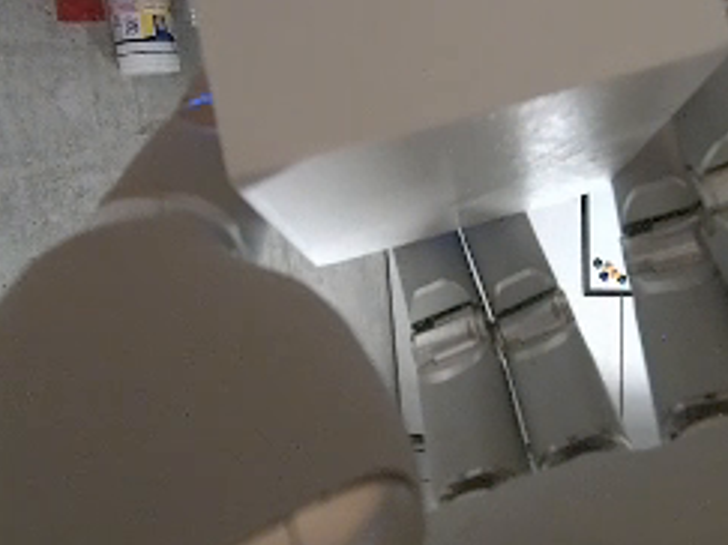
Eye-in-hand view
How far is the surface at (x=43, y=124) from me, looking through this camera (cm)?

115.1 centimetres.

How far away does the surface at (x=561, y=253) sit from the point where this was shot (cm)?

232.4 centimetres.

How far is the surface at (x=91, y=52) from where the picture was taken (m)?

1.251 metres.

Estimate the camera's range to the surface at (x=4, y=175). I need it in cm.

108.5 centimetres.

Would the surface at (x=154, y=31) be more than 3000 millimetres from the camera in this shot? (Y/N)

N.

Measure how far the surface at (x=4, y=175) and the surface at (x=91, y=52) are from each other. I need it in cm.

28.9 centimetres.

